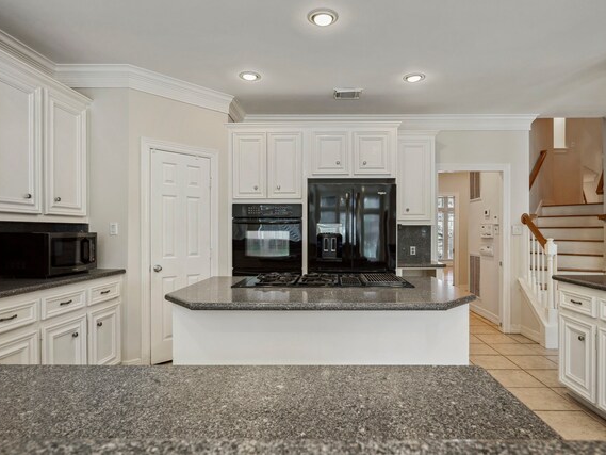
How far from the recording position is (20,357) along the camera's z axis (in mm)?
2054

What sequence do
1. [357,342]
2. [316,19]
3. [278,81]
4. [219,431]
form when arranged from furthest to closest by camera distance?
[278,81], [316,19], [357,342], [219,431]

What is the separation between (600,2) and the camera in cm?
208

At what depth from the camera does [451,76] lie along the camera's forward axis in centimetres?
312

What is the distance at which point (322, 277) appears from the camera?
2.38m

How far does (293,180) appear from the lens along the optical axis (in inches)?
146

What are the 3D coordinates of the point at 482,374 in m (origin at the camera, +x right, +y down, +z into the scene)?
(0.44, 0.36, 0.82)

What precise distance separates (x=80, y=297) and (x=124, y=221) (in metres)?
0.79

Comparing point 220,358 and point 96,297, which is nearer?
point 220,358

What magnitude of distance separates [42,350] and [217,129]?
8.04 feet

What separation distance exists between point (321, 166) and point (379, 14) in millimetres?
1675

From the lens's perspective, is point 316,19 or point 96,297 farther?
point 96,297

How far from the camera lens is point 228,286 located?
2173mm

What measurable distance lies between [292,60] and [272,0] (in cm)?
74

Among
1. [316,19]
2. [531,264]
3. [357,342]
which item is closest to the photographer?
[357,342]

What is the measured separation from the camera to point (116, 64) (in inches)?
118

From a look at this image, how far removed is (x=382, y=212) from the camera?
11.7 feet

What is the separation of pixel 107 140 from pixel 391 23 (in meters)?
2.54

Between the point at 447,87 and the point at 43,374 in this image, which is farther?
the point at 447,87

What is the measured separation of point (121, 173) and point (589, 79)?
173 inches

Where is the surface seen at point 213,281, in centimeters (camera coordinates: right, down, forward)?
(-61, 37, 234)

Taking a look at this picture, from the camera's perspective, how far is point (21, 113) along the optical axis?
2.38 m

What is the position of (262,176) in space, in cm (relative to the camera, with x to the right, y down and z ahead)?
(-44, -55, 371)
